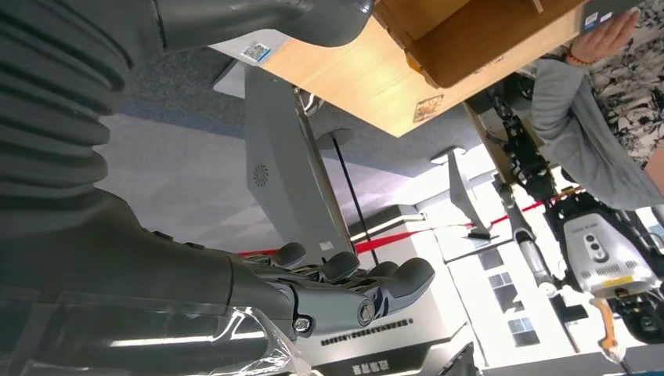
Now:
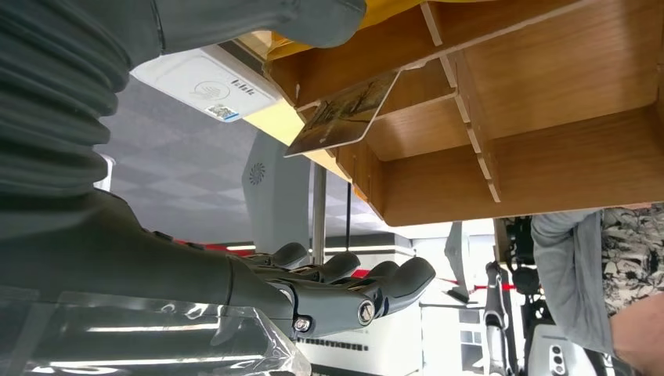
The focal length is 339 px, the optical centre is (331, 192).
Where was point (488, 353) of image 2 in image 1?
[529, 269]
